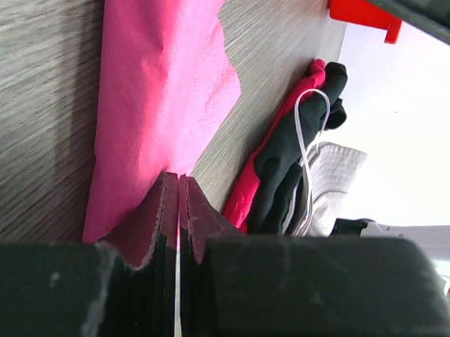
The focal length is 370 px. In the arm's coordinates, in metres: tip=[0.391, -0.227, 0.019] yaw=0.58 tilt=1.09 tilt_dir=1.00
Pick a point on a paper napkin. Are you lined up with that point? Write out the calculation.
Paper napkin: at (160, 50)
Where the gripper would land if lowered vertically: (155, 174)
Error right in the picture ≈ -0.025 m
Error up in the picture ≈ 0.062 m
Picture right, in the arm's axes = (cos(yaw), sin(yaw)) = (cos(0.58), sin(0.58)) = (0.836, 0.548)
Picture up, in the arm's axes = (-sin(yaw), cos(yaw)) = (-0.548, 0.836)
Move = error right × picture right + error up × picture up = -0.025 × (0.836, 0.548) + 0.062 × (-0.548, 0.836) = (-0.055, 0.038) m
Target = tip + move = (0.391, -0.227) + (-0.055, 0.038) = (0.336, -0.189) m
Length of the move = √((-0.055)² + 0.038²) = 0.067 m
Lined up (within 0.02 m)? 0.067 ≥ 0.02, so no
